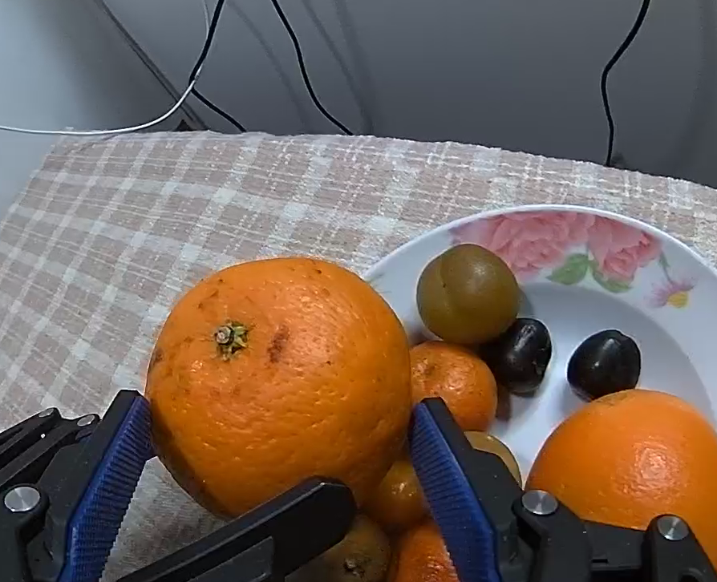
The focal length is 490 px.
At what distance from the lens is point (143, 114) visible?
501mm

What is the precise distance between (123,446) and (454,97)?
38.5 cm

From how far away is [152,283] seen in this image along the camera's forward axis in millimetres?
258

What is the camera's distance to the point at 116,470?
86mm

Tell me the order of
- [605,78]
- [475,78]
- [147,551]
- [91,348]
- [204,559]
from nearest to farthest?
[204,559], [147,551], [91,348], [605,78], [475,78]

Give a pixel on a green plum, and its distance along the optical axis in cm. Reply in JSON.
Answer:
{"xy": [464, 292], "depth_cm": 15.0}

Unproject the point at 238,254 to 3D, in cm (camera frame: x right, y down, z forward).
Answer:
(-6.1, -1.9, 24.9)

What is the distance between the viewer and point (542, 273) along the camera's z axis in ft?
0.554

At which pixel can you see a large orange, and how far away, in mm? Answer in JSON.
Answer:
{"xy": [280, 380], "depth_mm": 103}

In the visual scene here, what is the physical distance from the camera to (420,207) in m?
0.226

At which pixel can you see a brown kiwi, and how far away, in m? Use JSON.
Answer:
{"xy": [348, 560], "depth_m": 0.125}

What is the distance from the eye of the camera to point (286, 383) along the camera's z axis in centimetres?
10.3

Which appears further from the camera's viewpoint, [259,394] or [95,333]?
[95,333]

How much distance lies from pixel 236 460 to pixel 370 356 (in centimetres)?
3.8

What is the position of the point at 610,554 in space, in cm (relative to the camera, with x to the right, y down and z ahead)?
(4.7, 4.6, 7.1)

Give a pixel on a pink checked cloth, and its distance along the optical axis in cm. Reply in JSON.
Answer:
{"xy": [191, 220], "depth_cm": 26.8}

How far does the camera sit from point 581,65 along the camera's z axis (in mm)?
310

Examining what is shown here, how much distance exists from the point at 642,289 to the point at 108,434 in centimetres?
16.5

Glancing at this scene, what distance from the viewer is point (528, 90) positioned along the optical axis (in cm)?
35.3

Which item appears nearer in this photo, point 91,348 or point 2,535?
point 2,535

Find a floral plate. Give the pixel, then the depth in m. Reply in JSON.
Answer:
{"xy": [697, 332], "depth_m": 0.138}

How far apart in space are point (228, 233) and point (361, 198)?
75 mm
